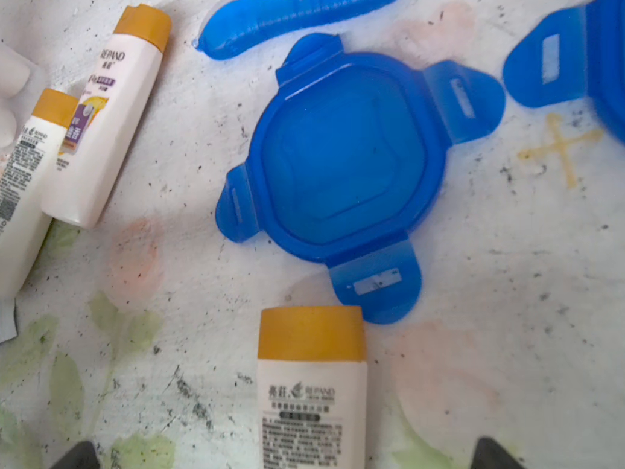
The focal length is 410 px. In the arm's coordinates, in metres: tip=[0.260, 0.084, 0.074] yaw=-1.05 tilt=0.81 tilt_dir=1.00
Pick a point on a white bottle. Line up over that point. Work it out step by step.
White bottle: pixel (118, 90)
Going straight down, the gripper lands at: (346, 418)
Offset right in the picture ≈ -0.120 m
Offset up in the picture ≈ 0.141 m
Picture right, in the arm's axes = (cos(yaw), sin(yaw)) = (cos(-1.05), sin(-1.05)) = (0.498, -0.867)
Picture up, in the arm's axes = (-sin(yaw), cos(yaw)) = (0.867, 0.498)
Move = offset right × picture right + offset up × picture up = -0.120 × (0.498, -0.867) + 0.141 × (0.867, 0.498) = (0.062, 0.174) m
New position = tip + move = (0.260, 0.084) + (0.062, 0.174) = (0.322, 0.258) m
Distance to move = √(0.062² + 0.174²) = 0.185 m
Lined up already (within 0.02 m)? 0.185 ≥ 0.02, so no
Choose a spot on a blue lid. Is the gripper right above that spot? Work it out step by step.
Blue lid: pixel (335, 183)
Going straight down, the gripper lands at: (346, 418)
Offset right in the picture ≈ -0.006 m
Offset up in the picture ≈ 0.083 m
Picture right, in the arm's axes = (cos(yaw), sin(yaw)) = (cos(-1.05), sin(-1.05)) = (0.498, -0.867)
Picture up, in the arm's axes = (-sin(yaw), cos(yaw)) = (0.867, 0.498)
Move = offset right × picture right + offset up × picture up = -0.006 × (0.498, -0.867) + 0.083 × (0.867, 0.498) = (0.069, 0.047) m
New position = tip + move = (0.260, 0.084) + (0.069, 0.047) = (0.329, 0.131) m
Distance to move = √(0.069² + 0.047²) = 0.083 m
Lined up (within 0.02 m)? 0.083 ≥ 0.02, so no
